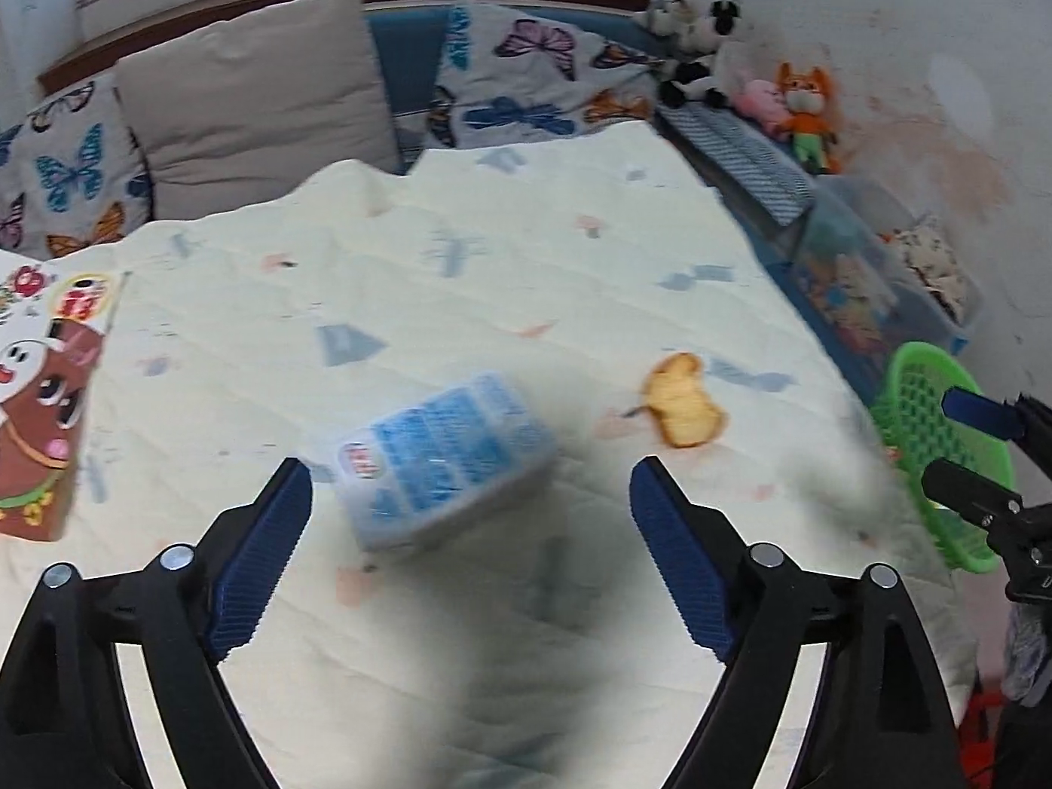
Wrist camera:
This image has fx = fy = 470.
> For this image, determine the depth of the quilted cream bed cover located at (545, 295).
34.8 cm.
> How much does the blue-and-white carton located at (447, 460) measure along its longest side?
10.4 cm.
> Which one is farther, camera-wise: the blue-and-white carton located at (447, 460) or the beige cushion located at (258, 84)?
The beige cushion.
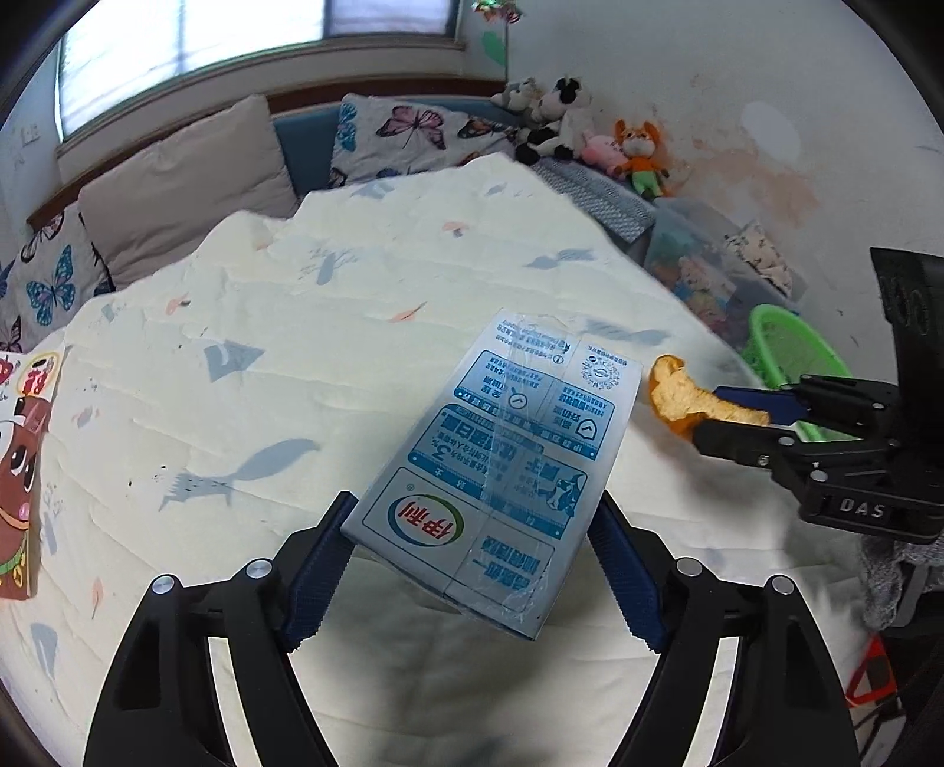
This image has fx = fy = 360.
> For this image, determine the depth of the milk carton located at (495, 466).
10.7 cm.
